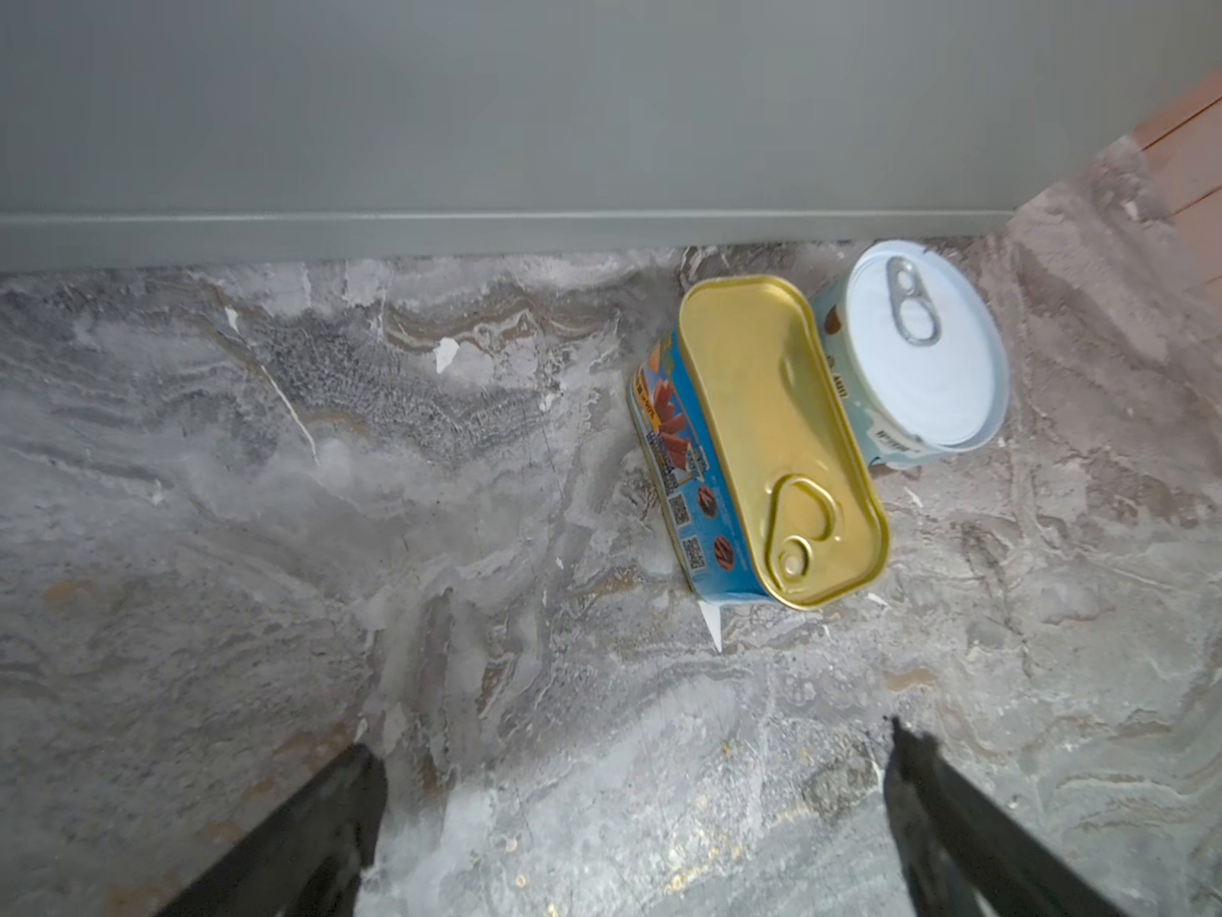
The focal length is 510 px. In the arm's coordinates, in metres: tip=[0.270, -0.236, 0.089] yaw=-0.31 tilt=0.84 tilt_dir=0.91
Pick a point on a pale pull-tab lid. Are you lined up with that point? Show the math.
Pale pull-tab lid: at (804, 507)
Spot straight below the gripper: (535, 720)
Offset right in the image ≈ 0.072 m
Offset up in the image ≈ 0.059 m
Image right, in the arm's axes = (cos(yaw), sin(yaw)) = (cos(-0.31), sin(-0.31)) = (0.952, -0.305)
Image up, in the arm's axes = (-sin(yaw), cos(yaw)) = (0.305, 0.952)
Move = offset right · image right + offset up · image up = 0.072 · (0.952, -0.305) + 0.059 · (0.305, 0.952) = (0.087, 0.034) m
New position = tip + move = (0.270, -0.236) + (0.087, 0.034) = (0.357, -0.202) m
Distance to move = √(0.087² + 0.034²) = 0.093 m
Lined up (within 0.02 m)? 0.093 ≥ 0.02, so no
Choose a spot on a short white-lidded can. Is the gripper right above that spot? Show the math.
Short white-lidded can: at (911, 338)
Spot straight below the gripper: (535, 720)
Offset right in the image ≈ 0.114 m
Offset up in the image ≈ 0.115 m
Image right, in the arm's axes = (cos(yaw), sin(yaw)) = (cos(-0.31), sin(-0.31)) = (0.952, -0.305)
Image up, in the arm's axes = (-sin(yaw), cos(yaw)) = (0.305, 0.952)
Move = offset right · image right + offset up · image up = 0.114 · (0.952, -0.305) + 0.115 · (0.305, 0.952) = (0.144, 0.075) m
New position = tip + move = (0.270, -0.236) + (0.144, 0.075) = (0.414, -0.161) m
Distance to move = √(0.144² + 0.075²) = 0.162 m
Lined up (within 0.02 m)? 0.162 ≥ 0.02, so no
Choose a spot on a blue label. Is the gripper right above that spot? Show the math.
Blue label: at (702, 520)
Spot straight below the gripper: (535, 720)
Offset right in the image ≈ 0.047 m
Offset up in the image ≈ 0.058 m
Image right, in the arm's axes = (cos(yaw), sin(yaw)) = (cos(-0.31), sin(-0.31)) = (0.952, -0.305)
Image up, in the arm's axes = (-sin(yaw), cos(yaw)) = (0.305, 0.952)
Move = offset right · image right + offset up · image up = 0.047 · (0.952, -0.305) + 0.058 · (0.305, 0.952) = (0.062, 0.041) m
New position = tip + move = (0.270, -0.236) + (0.062, 0.041) = (0.332, -0.195) m
Distance to move = √(0.062² + 0.041²) = 0.074 m
Lined up (within 0.02 m)? 0.074 ≥ 0.02, so no
